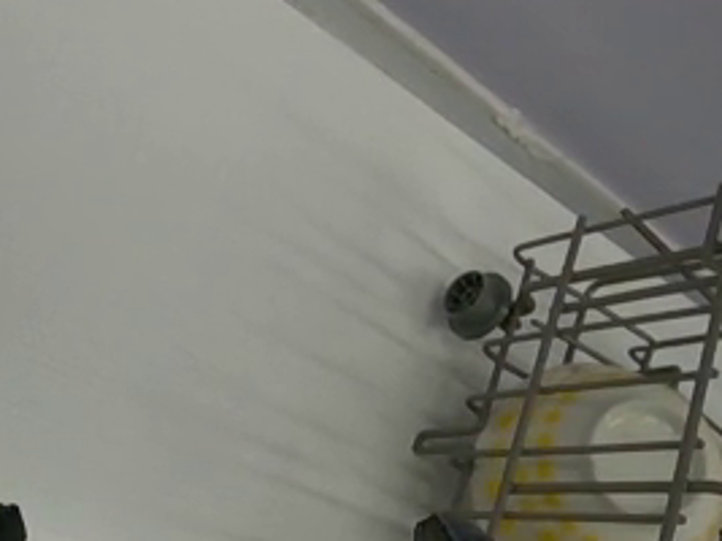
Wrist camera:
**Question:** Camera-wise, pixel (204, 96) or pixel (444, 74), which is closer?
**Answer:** pixel (204, 96)

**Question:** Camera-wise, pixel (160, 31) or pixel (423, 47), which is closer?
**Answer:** pixel (160, 31)

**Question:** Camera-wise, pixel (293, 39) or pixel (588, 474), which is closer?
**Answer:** pixel (588, 474)

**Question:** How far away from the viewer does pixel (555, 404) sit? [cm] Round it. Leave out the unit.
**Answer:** 46

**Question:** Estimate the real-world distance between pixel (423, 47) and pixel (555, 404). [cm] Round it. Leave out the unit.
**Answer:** 21

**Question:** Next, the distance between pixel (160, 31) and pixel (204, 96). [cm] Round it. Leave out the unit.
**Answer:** 3

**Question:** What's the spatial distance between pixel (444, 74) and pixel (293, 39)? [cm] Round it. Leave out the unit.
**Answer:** 10

